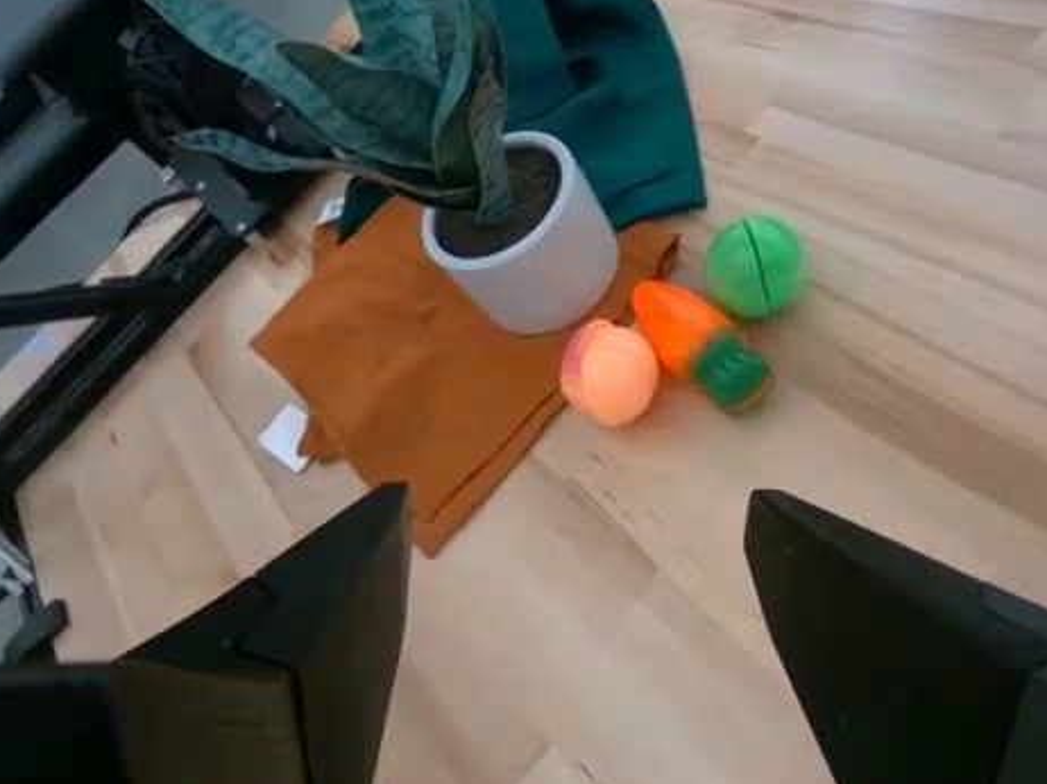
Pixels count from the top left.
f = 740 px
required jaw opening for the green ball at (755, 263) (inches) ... 1.8
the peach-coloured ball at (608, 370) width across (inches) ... 2.0
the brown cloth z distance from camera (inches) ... 18.3
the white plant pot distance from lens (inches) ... 15.6
